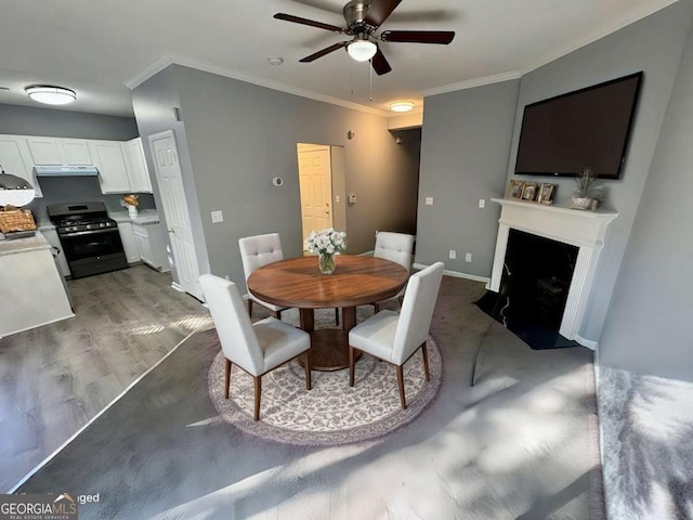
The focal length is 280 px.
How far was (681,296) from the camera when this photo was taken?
156cm

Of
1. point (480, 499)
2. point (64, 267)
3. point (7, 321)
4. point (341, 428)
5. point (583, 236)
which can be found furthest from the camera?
point (64, 267)

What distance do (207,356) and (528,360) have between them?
2.79m

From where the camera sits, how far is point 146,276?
4.56 m

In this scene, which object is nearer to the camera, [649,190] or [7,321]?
[649,190]

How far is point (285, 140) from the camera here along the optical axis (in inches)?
149

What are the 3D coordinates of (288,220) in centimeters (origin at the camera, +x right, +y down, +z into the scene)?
(-83, -57, 404)

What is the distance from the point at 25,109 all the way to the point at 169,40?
3839 mm

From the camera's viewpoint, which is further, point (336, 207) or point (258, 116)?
point (336, 207)

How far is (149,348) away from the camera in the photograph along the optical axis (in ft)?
8.75

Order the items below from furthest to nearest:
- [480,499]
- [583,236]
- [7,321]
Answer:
[7,321], [583,236], [480,499]

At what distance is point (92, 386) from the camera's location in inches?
86.3

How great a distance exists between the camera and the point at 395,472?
152cm

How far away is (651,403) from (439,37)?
2374 millimetres

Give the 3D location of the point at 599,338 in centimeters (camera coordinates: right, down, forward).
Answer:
(220, 68, 246)

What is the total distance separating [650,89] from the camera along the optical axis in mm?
1986

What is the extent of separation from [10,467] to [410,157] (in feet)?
21.4

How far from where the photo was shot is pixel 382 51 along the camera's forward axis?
8.98ft

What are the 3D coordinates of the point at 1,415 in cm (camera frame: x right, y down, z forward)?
(-237, 107, 194)

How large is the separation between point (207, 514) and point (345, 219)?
4272 millimetres

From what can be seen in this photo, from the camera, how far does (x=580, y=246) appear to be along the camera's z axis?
8.18ft

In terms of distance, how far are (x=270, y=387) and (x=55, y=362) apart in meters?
2.01

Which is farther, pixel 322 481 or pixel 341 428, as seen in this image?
pixel 341 428
